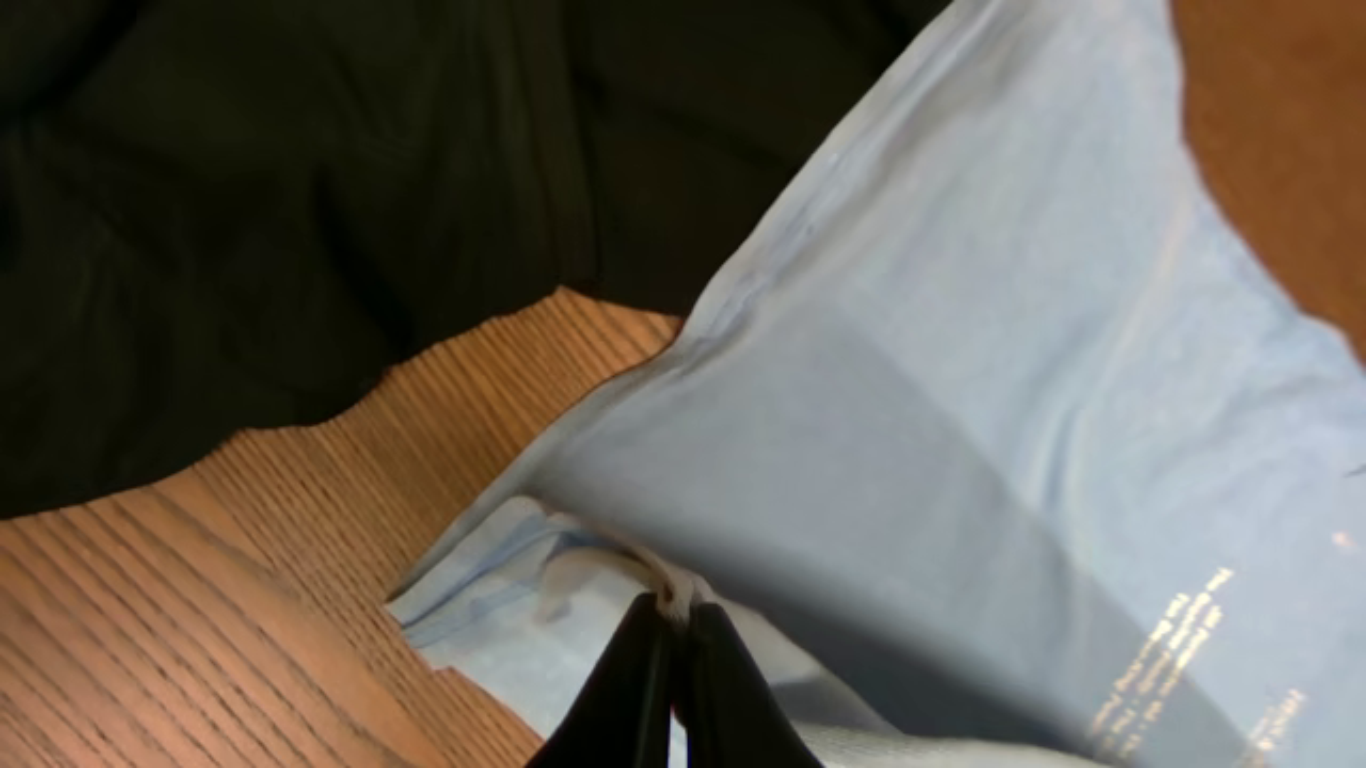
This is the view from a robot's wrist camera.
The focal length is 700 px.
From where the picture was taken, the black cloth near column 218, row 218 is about 19.2 centimeters away.
